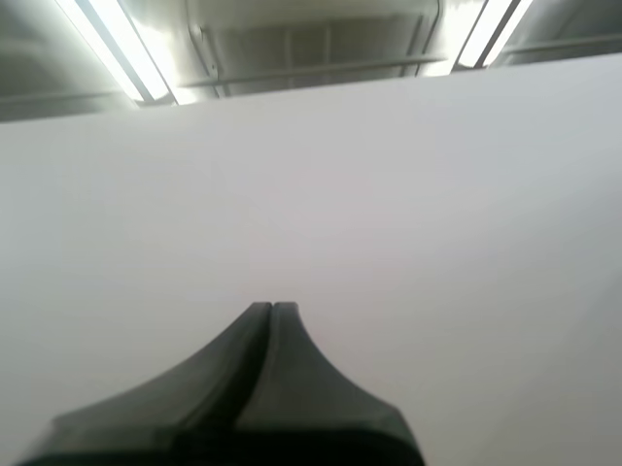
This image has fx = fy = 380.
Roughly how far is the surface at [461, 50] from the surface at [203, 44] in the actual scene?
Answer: 1.61m
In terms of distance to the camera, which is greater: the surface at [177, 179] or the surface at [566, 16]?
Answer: the surface at [566, 16]
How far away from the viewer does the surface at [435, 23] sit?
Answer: 2.29m
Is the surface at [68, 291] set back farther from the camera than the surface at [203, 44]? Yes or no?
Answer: no
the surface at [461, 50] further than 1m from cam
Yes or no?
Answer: yes
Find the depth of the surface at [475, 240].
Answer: 0.55m
